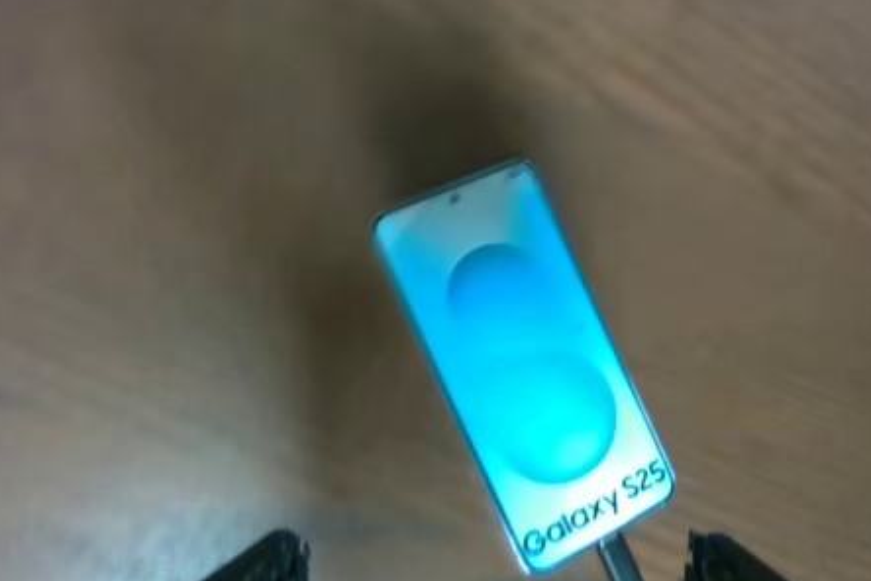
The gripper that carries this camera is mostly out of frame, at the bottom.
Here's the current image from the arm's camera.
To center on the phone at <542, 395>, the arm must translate right.
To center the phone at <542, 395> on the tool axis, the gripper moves 1.8 centimeters right and 4.9 centimeters down.
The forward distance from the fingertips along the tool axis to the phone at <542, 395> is 13.4 centimeters.
